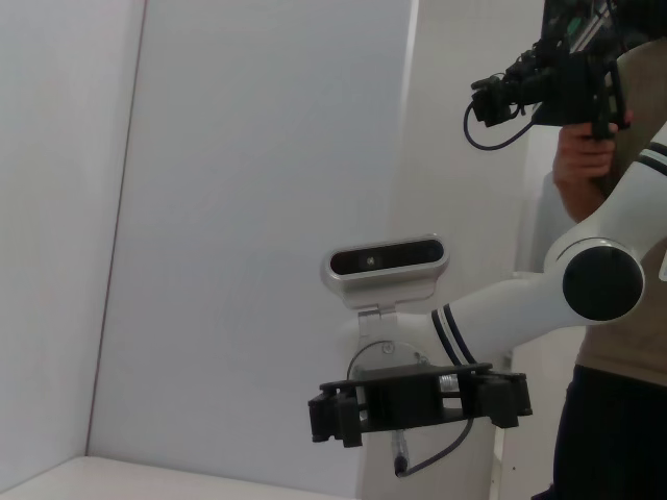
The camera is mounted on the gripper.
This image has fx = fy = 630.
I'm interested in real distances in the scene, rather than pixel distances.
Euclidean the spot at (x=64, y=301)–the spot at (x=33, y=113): 24cm.
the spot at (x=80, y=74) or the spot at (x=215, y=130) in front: The spot at (x=80, y=74).
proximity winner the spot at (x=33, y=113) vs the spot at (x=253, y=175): The spot at (x=33, y=113).
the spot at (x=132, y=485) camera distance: 80cm.
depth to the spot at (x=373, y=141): 90cm.
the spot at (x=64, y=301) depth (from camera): 82cm.
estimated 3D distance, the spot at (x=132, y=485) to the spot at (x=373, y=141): 56cm.
